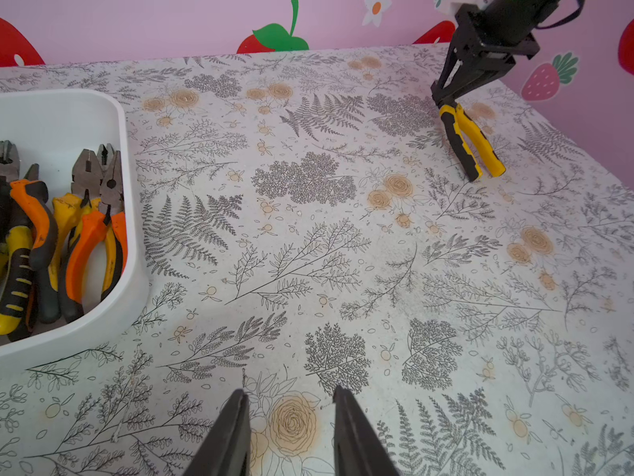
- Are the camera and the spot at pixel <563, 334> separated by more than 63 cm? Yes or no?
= no
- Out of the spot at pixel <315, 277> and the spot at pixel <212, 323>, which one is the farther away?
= spot at pixel <315, 277>
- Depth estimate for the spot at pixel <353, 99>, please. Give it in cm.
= 44.5
